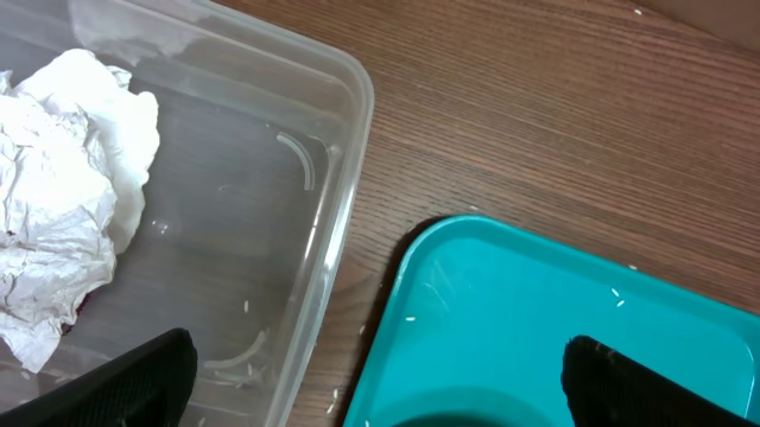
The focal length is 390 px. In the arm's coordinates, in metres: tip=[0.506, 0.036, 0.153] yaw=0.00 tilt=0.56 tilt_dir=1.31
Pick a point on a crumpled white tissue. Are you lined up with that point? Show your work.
Crumpled white tissue: at (65, 237)
Spot straight below the gripper: (340, 287)
Error right in the picture: about -0.132 m
Error up in the picture: about 0.029 m
Picture right, in the arm's axes = (cos(yaw), sin(yaw)) = (cos(0.00), sin(0.00)) = (1.000, 0.000)
Picture up, in the arm's axes = (-sin(yaw), cos(yaw)) = (0.000, 1.000)
Move = error right * picture right + error up * picture up = -0.132 * (1.000, 0.000) + 0.029 * (0.000, 1.000) = (-0.132, 0.029) m
New position = tip + move = (0.506, 0.036) + (-0.132, 0.029) = (0.374, 0.065) m
Length of the move = sqrt((-0.132)^2 + 0.029^2) = 0.135 m
Lined up (within 0.02 m)? 0.135 >= 0.02, so no
